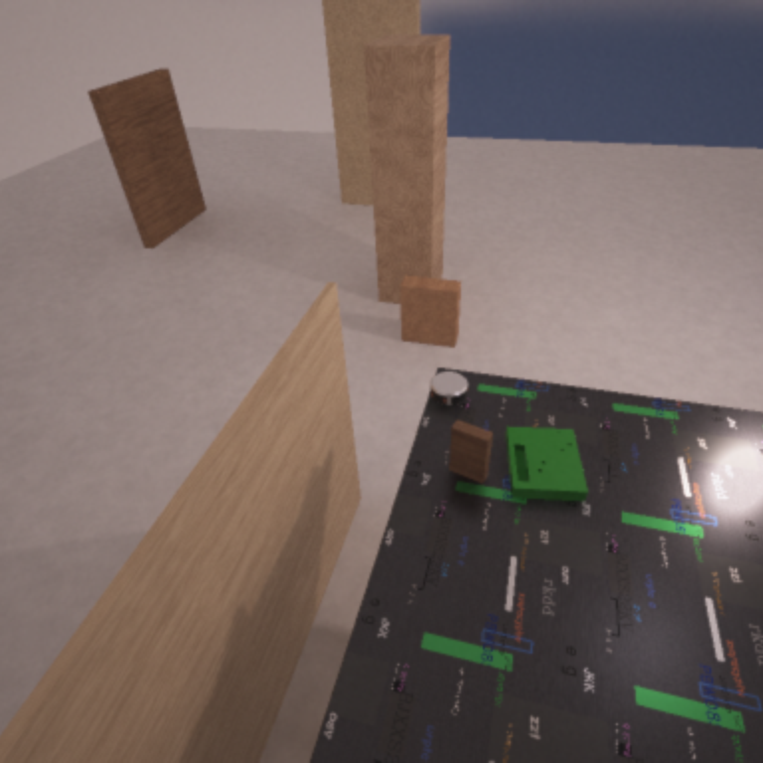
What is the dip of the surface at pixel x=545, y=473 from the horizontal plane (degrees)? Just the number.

0

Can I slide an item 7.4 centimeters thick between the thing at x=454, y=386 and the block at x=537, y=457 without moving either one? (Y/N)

Y

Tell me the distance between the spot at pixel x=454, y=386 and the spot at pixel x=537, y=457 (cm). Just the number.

25.4

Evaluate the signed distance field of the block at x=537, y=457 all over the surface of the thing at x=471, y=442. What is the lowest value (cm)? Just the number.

4.2

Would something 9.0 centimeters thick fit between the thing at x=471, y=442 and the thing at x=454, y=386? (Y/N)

Y

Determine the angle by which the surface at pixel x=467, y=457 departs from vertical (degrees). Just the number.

0

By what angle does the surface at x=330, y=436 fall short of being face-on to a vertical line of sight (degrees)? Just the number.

90

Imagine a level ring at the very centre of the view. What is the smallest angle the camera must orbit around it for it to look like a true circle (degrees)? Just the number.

50

